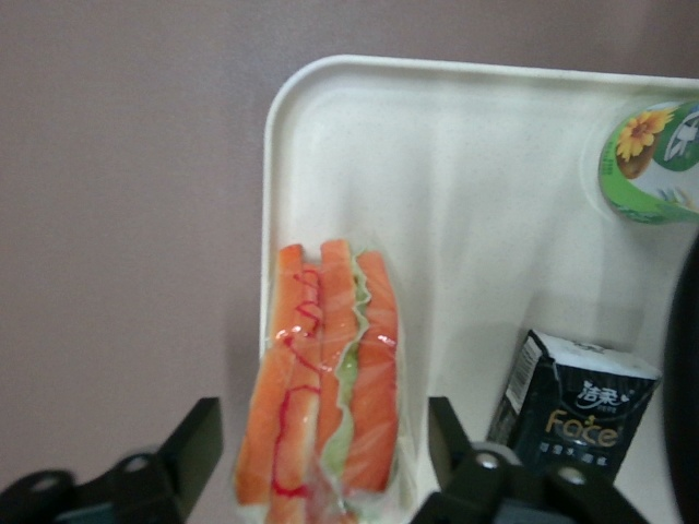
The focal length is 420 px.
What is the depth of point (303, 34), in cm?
17.9
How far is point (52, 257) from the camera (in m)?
0.201
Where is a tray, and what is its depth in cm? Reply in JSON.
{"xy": [458, 163], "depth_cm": 18.7}
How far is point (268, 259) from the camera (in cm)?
18.9
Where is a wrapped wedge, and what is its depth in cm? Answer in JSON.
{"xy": [321, 437], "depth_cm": 11.9}
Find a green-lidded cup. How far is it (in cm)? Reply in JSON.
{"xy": [650, 163], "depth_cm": 15.5}
